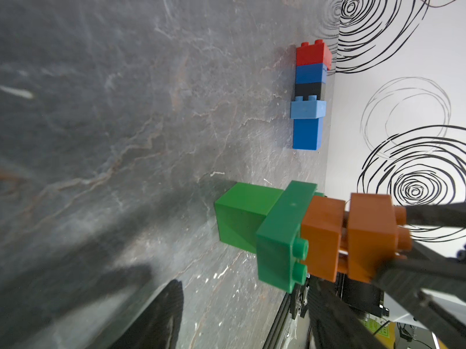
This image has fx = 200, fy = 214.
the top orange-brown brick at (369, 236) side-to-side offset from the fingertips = right by 2.2 inches
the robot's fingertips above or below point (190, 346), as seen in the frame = above
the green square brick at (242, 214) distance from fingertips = 1.6 inches
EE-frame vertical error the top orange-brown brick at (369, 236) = up by 1.1 inches
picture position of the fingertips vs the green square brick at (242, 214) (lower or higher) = lower
